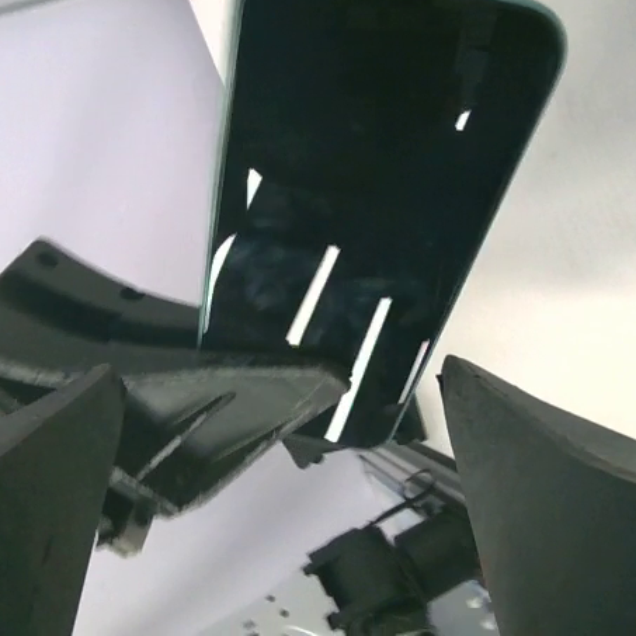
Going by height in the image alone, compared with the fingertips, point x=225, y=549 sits lower.
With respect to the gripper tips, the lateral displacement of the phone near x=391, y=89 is 0.024 m to the right.
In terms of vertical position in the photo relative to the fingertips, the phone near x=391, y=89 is further up.
